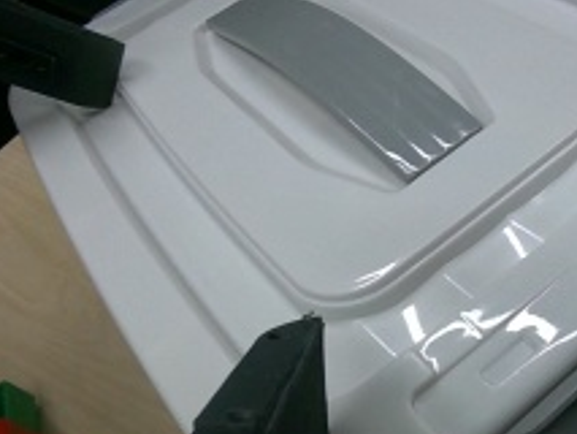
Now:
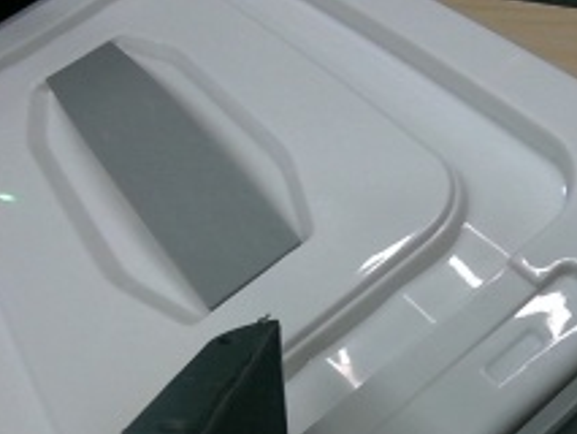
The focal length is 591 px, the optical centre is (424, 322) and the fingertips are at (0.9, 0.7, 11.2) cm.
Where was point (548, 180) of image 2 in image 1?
out of view
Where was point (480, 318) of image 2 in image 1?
out of view
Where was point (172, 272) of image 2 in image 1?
[364, 158]
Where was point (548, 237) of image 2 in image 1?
out of view
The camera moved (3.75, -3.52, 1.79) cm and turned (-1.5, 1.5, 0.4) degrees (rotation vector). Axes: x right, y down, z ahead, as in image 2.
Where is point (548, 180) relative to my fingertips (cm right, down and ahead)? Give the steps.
Match in image 1: out of view, so can't triangulate
Depth by eye ≈ 13.1 cm
Right of the camera = (x - centre x) × depth / focal length = (548 - 424) × 13.1 / 591 = 2.7 cm
Down from the camera = (y - centre y) × depth / focal length = (180 - 322) × 13.1 / 591 = -3.1 cm
Offset = (right, down, depth) - fingertips = (2.7, -3.1, 13.1) - (0.9, 0.7, 11.2) = (1.8, -3.8, 1.9) cm
Between the fingers? no
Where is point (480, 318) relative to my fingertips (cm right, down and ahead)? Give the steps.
Match in image 1: out of view, so can't triangulate
Depth by eye ≈ 9.9 cm
Right of the camera = (x - centre x) × depth / focal length = (480 - 424) × 9.9 / 591 = 0.9 cm
Down from the camera = (y - centre y) × depth / focal length = (318 - 322) × 9.9 / 591 = -0.1 cm
Offset = (right, down, depth) - fingertips = (0.9, -0.1, 9.9) - (0.9, 0.7, 11.2) = (0.0, -0.8, -1.3) cm
Between the fingers? maybe
